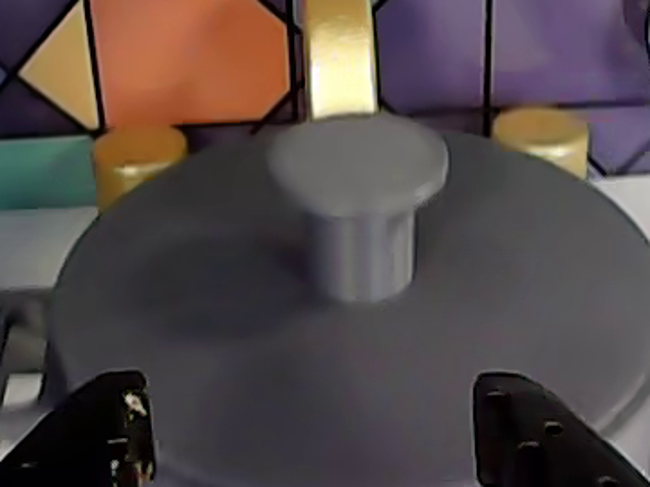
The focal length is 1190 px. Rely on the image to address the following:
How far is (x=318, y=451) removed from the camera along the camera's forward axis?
0.470 feet

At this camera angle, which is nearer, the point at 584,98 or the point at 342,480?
the point at 342,480

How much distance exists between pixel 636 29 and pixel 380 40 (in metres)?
0.072

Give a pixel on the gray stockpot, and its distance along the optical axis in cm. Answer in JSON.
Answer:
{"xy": [363, 469], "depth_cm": 14.0}

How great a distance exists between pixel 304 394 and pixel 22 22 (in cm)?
19.5

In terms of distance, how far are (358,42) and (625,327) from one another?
109 mm

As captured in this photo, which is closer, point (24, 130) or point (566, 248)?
point (566, 248)

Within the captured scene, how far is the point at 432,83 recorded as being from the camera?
33.1 centimetres

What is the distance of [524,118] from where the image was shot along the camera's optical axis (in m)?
0.320

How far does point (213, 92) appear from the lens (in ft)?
1.074

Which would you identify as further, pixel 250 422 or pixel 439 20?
pixel 439 20

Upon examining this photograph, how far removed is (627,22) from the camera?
0.323 m

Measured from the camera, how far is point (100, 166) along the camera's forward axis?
0.987 feet

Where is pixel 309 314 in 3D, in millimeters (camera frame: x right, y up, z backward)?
(-2, -10, -167)

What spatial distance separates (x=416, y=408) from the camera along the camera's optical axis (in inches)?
5.86

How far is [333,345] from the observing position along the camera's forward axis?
0.527 ft

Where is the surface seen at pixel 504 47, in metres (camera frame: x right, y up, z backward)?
(0.050, 0.054, -0.325)
